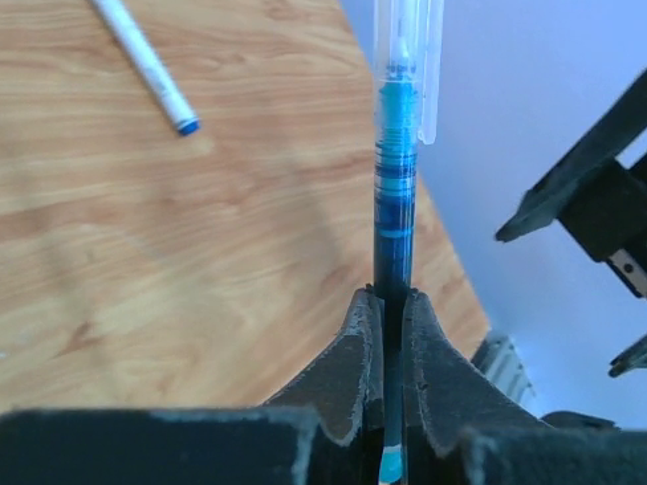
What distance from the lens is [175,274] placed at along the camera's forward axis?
36.5 cm

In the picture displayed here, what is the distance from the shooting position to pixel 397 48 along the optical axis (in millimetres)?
121

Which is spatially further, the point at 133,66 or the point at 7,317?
the point at 133,66

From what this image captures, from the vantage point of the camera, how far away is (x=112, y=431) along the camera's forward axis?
36 millimetres

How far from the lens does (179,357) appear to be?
344mm

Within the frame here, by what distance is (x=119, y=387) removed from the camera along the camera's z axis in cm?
31.0

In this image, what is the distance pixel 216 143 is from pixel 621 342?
0.564m

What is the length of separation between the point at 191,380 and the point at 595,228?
0.250 m

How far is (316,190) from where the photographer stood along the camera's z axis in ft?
1.715

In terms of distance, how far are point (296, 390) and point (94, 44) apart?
0.360 metres

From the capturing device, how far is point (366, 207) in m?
0.584

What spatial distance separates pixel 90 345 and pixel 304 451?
29.9cm

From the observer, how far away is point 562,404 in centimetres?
75.1

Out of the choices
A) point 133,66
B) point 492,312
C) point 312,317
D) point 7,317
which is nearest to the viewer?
point 7,317

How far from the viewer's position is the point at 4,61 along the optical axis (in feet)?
1.080

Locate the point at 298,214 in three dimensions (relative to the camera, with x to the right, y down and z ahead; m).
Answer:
(-0.019, -0.024, 0.490)

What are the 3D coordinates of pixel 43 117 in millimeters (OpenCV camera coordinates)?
(-152, -69, 334)

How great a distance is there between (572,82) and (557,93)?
2.1cm

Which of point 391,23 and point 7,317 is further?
point 7,317

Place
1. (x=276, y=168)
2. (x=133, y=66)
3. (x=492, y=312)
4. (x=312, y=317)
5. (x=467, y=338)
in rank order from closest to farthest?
(x=133, y=66), (x=312, y=317), (x=276, y=168), (x=467, y=338), (x=492, y=312)

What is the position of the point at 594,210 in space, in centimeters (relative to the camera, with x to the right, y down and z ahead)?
(15.4, -1.8, 30.9)

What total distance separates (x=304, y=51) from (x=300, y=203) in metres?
0.198

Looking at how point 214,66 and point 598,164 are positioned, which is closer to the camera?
point 598,164
